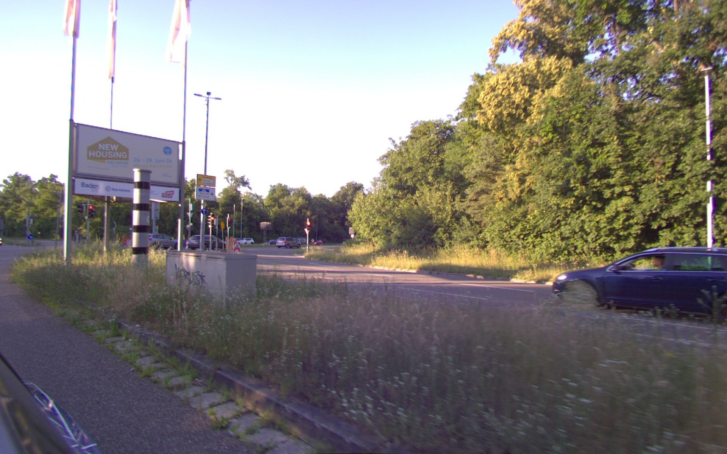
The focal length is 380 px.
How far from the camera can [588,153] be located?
18.9 m

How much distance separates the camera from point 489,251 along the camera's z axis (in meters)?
25.7

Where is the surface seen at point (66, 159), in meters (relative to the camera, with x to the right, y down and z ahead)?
(-8.53, -1.88, 11.06)

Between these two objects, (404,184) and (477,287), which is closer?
(477,287)

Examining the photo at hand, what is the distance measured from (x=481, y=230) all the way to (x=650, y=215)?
11797 mm

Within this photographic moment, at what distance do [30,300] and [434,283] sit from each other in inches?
455

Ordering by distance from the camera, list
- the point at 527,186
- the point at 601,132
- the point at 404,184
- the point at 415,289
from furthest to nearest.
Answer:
the point at 404,184, the point at 527,186, the point at 601,132, the point at 415,289

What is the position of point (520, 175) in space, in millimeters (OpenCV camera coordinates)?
(10167, -3080, 23688)

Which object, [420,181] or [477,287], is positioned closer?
[477,287]

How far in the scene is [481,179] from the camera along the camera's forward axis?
29103 mm

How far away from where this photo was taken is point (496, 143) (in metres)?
28.5

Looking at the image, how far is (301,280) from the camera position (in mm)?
8402

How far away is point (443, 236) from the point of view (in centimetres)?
2774

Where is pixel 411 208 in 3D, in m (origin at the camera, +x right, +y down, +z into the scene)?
(4.31, -1.33, 30.16)

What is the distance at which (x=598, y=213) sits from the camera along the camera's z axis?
18.5 metres

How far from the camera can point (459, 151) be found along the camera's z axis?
39.4m

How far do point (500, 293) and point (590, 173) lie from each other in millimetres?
10757

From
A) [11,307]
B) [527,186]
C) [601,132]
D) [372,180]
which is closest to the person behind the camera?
[11,307]

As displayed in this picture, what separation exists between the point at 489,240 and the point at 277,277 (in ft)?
67.0

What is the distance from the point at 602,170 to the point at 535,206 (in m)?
6.19

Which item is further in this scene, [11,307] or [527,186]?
[527,186]

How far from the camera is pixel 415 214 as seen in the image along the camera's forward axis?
29628 millimetres

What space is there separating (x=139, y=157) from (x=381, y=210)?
979 inches
